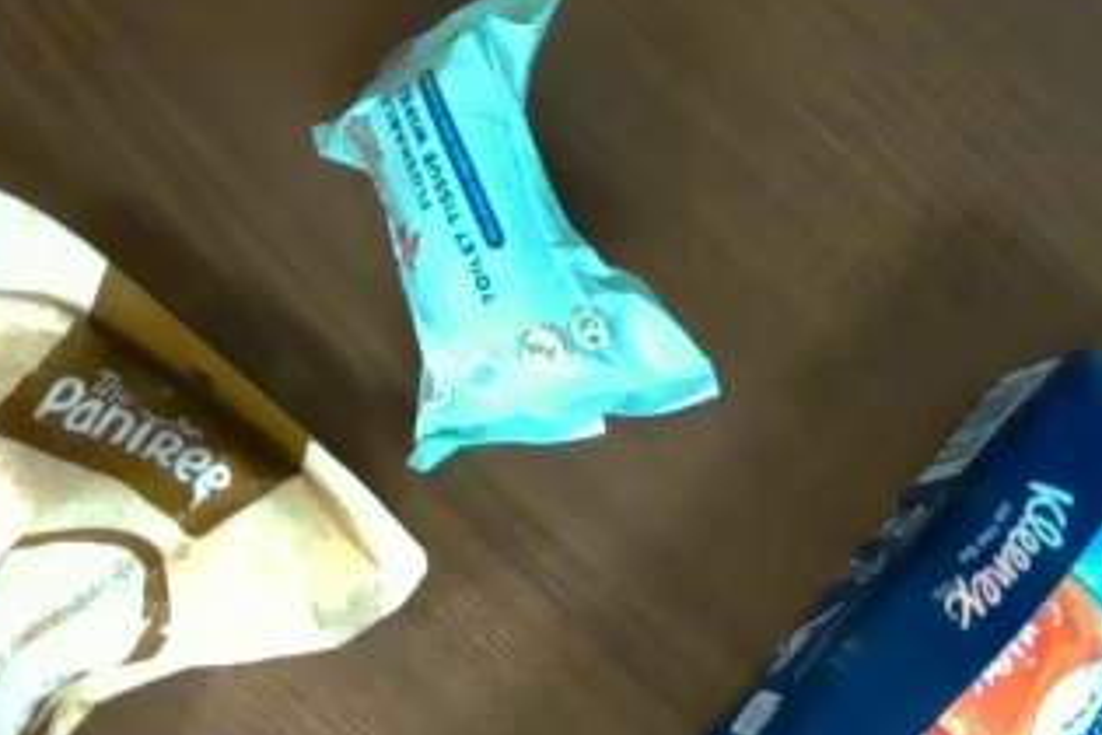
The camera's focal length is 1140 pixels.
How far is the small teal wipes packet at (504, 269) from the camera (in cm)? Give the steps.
Real span ≈ 10.9 cm
Endpoints: (416, 41), (570, 439)
Span in the image = √((570 - 416)² + (439 - 41)²) = 427 px
Depth = focal length × real span / span in the image = 1140 × 10.9 / 427 = 29.1 cm
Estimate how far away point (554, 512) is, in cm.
32.6
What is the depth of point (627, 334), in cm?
28.3
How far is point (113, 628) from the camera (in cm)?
27.2
